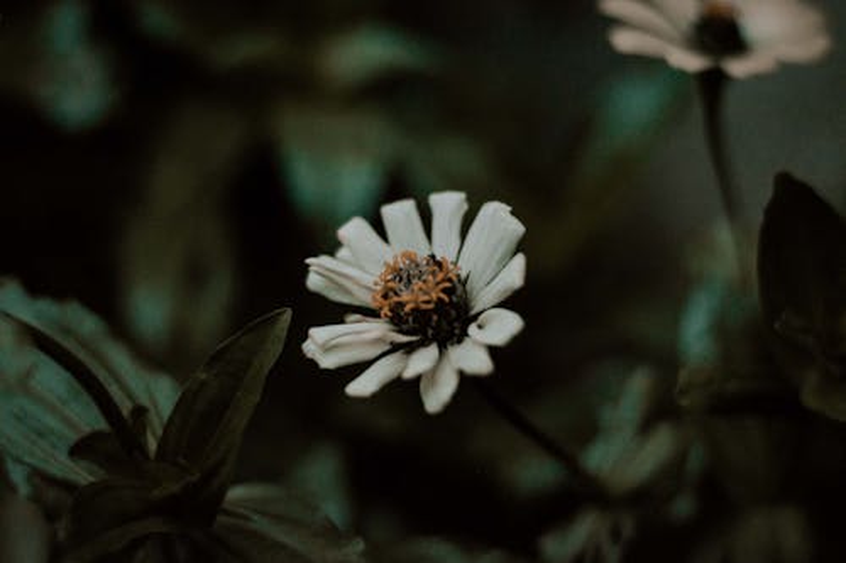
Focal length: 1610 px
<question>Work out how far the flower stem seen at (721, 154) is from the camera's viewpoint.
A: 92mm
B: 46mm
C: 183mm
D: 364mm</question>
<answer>D: 364mm</answer>
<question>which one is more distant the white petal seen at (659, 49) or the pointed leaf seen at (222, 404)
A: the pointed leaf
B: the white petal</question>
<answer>B: the white petal</answer>
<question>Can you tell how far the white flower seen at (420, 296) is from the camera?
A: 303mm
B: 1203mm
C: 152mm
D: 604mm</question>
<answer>A: 303mm</answer>
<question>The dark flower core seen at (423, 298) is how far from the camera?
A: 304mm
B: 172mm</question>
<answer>A: 304mm</answer>
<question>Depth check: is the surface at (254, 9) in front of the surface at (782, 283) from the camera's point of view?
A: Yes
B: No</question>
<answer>B: No</answer>
